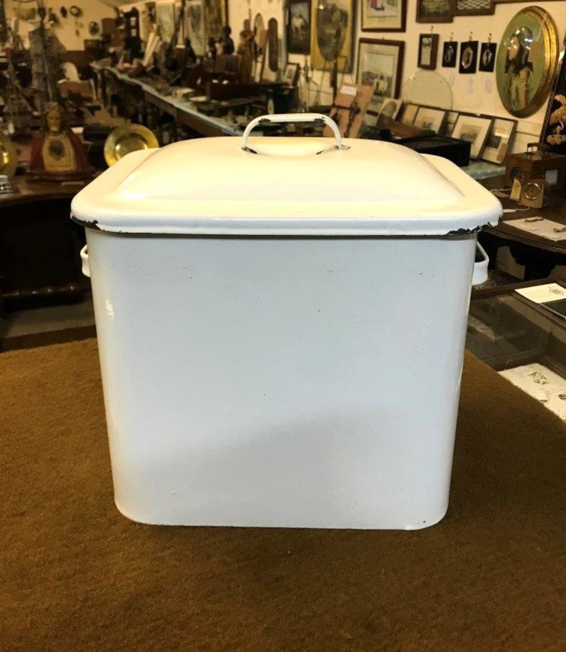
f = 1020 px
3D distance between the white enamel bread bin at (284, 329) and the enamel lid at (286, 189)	4.4 inches
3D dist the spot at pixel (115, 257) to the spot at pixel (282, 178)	5.8 inches
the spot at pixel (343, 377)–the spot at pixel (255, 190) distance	6.6 inches
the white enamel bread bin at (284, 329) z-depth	32.5 inches
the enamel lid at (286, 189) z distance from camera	32.0 inches
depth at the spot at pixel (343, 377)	32.9 inches
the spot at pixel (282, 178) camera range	32.2 inches
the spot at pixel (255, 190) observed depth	32.0 inches
